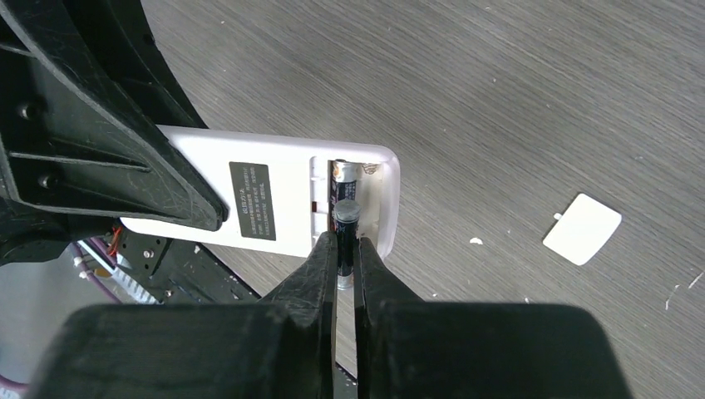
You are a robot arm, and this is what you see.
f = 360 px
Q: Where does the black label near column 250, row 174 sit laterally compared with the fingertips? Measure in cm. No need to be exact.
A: 4 centimeters to the left
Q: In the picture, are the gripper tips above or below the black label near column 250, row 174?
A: below
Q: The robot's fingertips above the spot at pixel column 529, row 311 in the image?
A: yes
